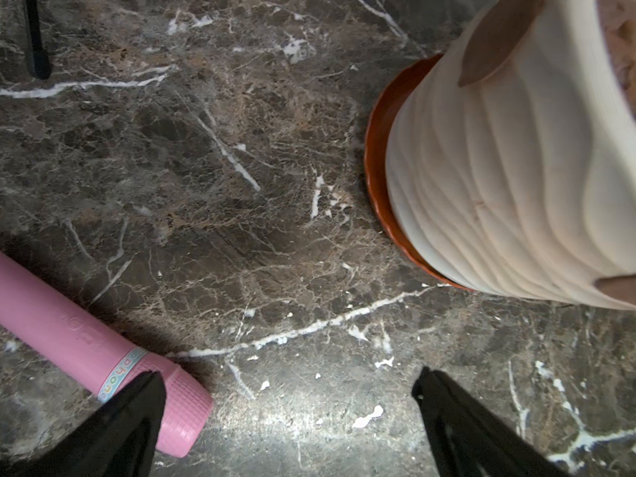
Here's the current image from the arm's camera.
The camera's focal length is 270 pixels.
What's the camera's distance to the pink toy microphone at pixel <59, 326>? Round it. 0.16 metres
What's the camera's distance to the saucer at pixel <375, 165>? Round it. 0.25 metres
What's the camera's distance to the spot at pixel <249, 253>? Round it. 0.23 metres
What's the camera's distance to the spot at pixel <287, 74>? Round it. 0.26 metres
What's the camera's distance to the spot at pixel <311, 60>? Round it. 0.27 metres
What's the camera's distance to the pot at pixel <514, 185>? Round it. 0.13 metres
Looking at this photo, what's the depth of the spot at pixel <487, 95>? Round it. 0.13 metres
